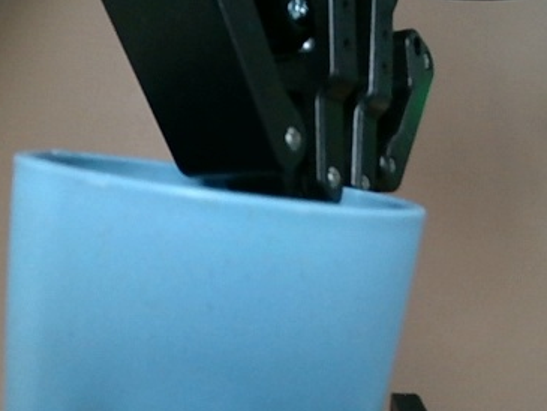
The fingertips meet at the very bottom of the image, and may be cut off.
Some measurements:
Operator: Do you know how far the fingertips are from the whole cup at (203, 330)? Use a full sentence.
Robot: The gap between the jaw tips and the whole cup at (203, 330) is about 8 cm.
